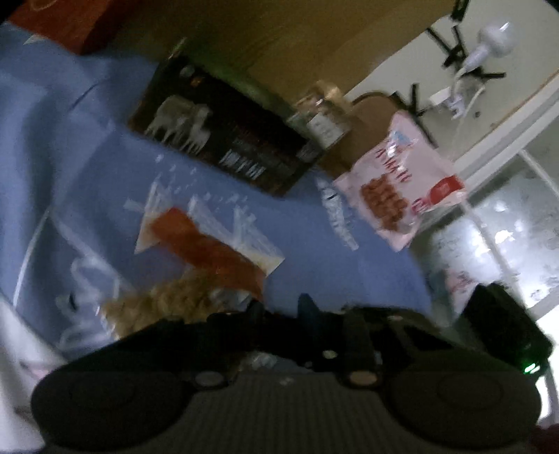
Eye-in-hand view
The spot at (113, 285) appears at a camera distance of 11.6 cm.
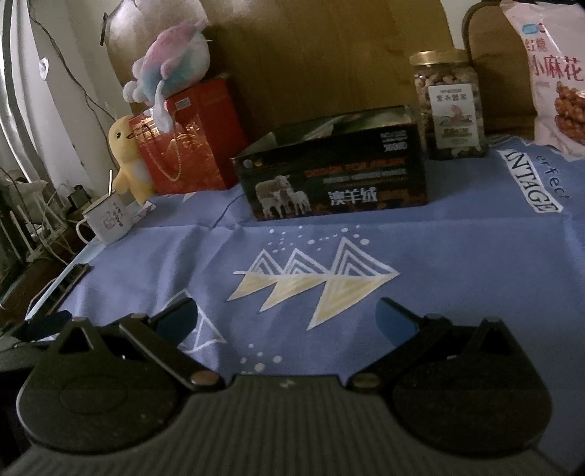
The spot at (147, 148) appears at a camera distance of 50.7 cm.
